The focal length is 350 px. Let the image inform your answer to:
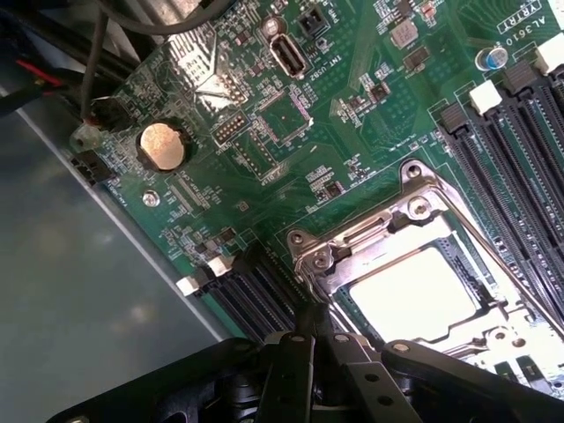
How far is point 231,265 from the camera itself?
0.485ft

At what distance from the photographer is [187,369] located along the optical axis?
0.091 meters

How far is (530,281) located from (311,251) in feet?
0.293

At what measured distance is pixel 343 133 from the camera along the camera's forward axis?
13.3 centimetres

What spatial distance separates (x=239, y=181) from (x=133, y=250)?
0.063 m

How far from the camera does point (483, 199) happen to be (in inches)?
5.14

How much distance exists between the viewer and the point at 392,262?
142 millimetres

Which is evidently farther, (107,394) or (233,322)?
(233,322)

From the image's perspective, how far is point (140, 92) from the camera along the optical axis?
14.2 cm

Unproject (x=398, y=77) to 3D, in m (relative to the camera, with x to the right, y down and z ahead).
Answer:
(0.042, -0.049, 0.122)

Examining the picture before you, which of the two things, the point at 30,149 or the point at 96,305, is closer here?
the point at 30,149

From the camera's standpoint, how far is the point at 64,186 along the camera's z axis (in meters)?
0.153

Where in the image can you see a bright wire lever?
[490,248]

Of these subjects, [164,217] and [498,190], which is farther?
[164,217]

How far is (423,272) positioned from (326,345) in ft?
0.185

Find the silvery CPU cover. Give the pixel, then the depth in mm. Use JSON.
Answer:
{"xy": [370, 233], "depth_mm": 141}

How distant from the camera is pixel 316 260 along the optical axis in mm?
151

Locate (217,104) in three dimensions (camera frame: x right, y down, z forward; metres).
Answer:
(-0.026, -0.044, 0.138)

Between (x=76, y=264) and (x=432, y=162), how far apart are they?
168 millimetres
